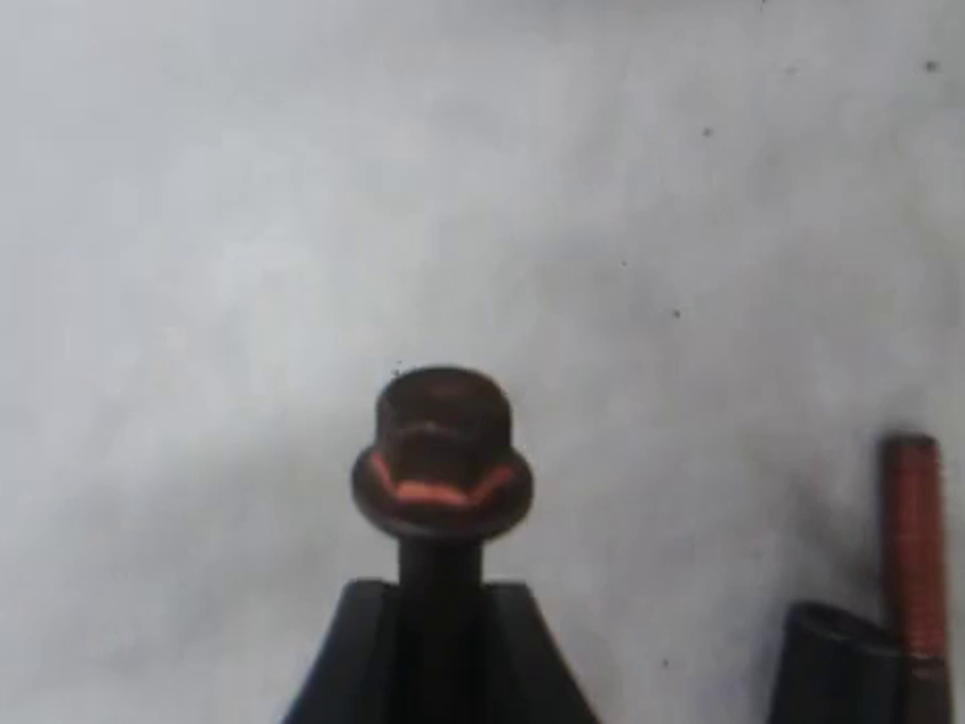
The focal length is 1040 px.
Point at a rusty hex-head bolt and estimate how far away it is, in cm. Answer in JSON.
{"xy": [440, 473], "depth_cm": 9.9}
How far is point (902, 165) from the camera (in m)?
0.192
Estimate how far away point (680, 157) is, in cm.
19.4
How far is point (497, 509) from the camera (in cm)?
9.9
